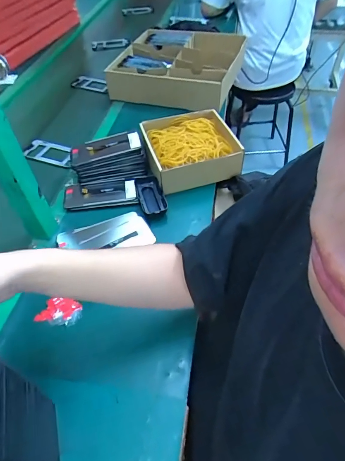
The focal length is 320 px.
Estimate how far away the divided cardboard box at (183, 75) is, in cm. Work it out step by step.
Edge pixels: (106, 67), (237, 74)
True size ~ 42.5 cm
Size in the image = sqrt((237 - 106)**2 + (74 - 67)**2) = 131 px
Distance from the camera = focal length * true size / size in the image = 320 * 42.5 / 131 = 103.8 cm
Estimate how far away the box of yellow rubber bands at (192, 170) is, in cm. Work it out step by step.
Edge pixels: (150, 167), (242, 144)
True size ~ 22.0 cm
Size in the image = sqrt((242 - 150)**2 + (167 - 144)**2) = 95 px
Distance from the camera = focal length * true size / size in the image = 320 * 22.0 / 95 = 74.1 cm
